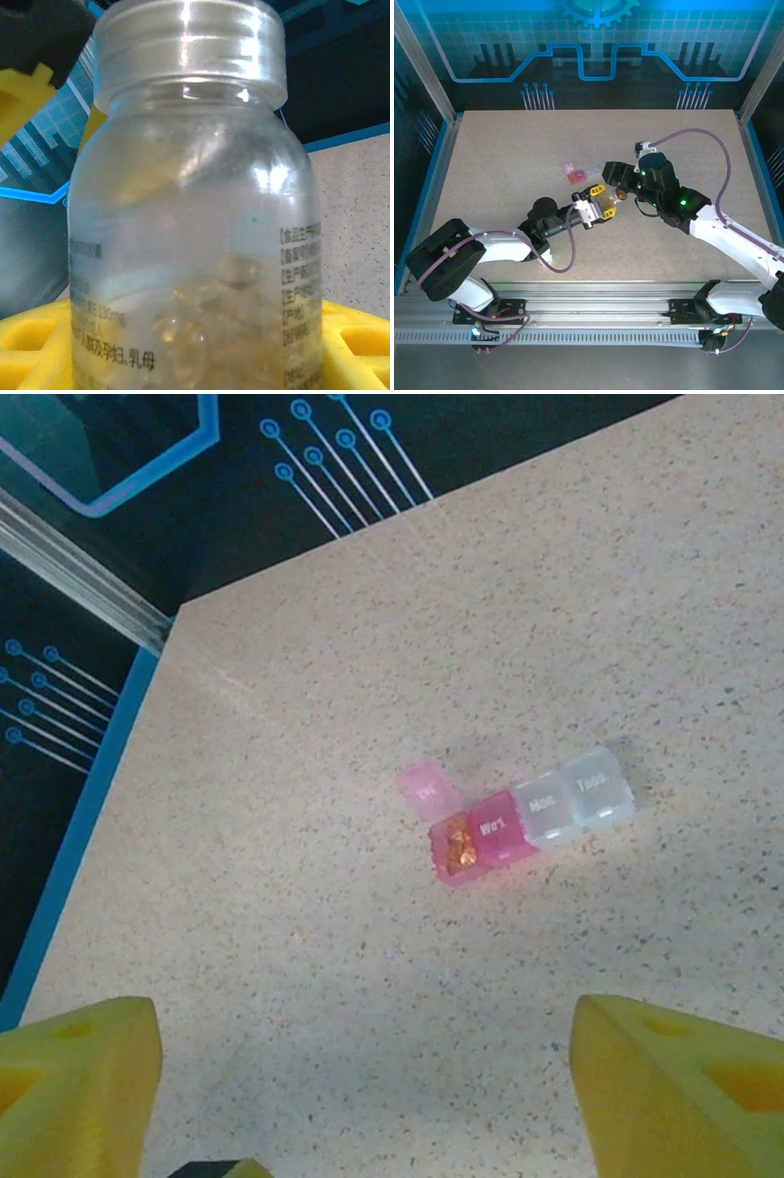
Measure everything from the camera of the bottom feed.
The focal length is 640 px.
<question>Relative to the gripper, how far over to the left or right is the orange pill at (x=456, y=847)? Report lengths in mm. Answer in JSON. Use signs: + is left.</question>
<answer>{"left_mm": -56}</answer>
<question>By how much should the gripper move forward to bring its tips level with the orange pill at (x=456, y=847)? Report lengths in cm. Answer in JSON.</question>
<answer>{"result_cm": 25.2}</answer>
